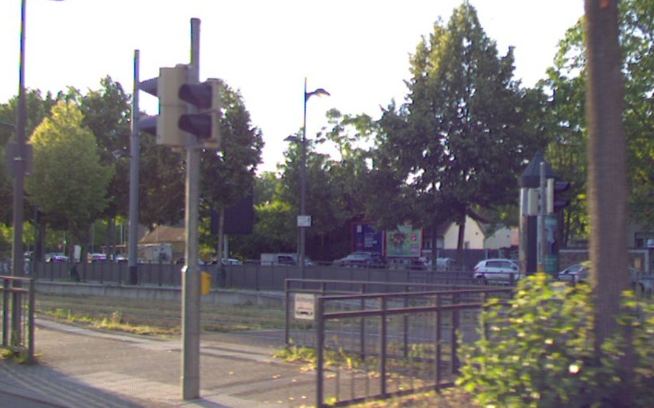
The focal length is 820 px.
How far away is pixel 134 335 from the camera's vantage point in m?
13.8

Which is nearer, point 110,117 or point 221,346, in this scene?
point 221,346

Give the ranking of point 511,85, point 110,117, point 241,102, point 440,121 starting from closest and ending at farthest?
point 241,102, point 440,121, point 511,85, point 110,117

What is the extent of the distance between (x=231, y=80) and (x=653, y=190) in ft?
104

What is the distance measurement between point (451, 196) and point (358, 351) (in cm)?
2317

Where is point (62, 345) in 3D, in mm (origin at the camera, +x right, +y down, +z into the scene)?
(-3690, 1952, 11958)

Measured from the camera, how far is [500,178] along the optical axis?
3262 centimetres

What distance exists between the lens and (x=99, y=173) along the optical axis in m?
34.2

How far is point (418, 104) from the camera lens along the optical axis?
3444 centimetres

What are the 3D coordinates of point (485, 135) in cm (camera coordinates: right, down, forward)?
(631, -265, 3206)

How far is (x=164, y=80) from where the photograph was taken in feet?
26.1

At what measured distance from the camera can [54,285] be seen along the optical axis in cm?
3443

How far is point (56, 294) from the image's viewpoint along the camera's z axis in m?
30.0

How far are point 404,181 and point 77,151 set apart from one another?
13.4 meters

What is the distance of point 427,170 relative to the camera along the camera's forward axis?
33345 mm

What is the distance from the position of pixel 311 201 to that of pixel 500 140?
13311mm

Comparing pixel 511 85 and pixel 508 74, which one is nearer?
pixel 508 74

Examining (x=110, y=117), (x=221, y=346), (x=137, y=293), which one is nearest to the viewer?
(x=221, y=346)

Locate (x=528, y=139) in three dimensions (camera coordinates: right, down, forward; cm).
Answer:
(861, -267, 3437)

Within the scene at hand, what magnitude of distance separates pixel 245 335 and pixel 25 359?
4337mm

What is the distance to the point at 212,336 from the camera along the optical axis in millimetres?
13673

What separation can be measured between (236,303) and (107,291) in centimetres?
692
